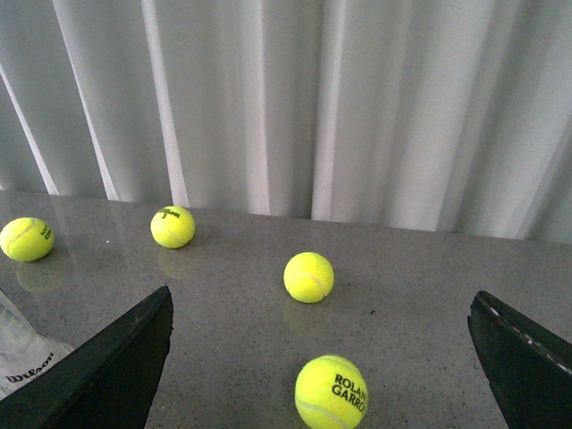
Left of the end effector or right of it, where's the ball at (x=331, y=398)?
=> The ball at (x=331, y=398) is positioned to the gripper's right.
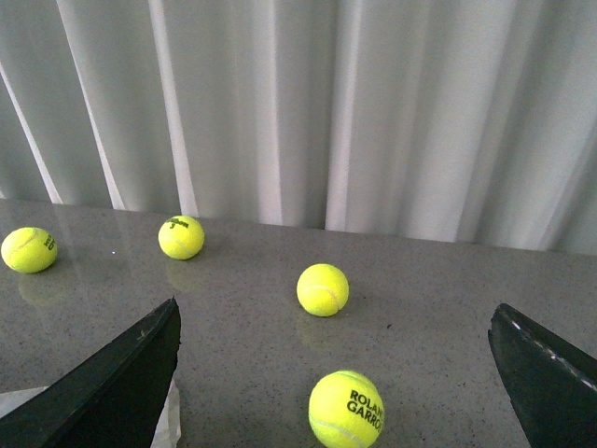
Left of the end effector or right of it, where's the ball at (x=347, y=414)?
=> The ball at (x=347, y=414) is positioned to the gripper's right.
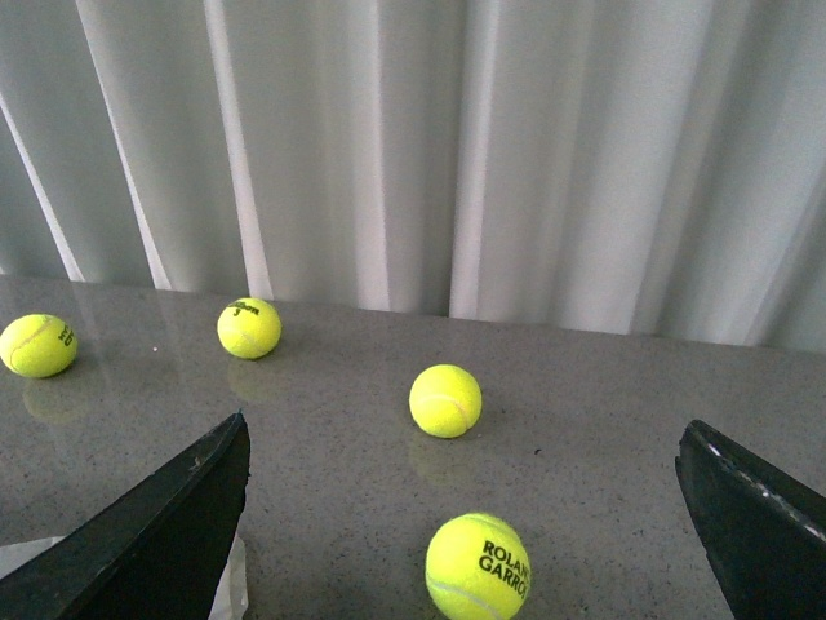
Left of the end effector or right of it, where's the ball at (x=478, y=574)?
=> The ball at (x=478, y=574) is positioned to the gripper's right.
